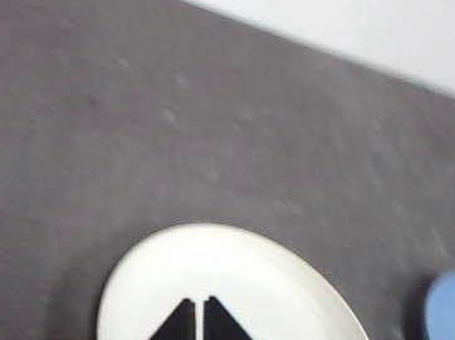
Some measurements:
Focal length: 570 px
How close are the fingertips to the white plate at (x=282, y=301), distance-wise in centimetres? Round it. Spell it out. Thirty-three centimetres
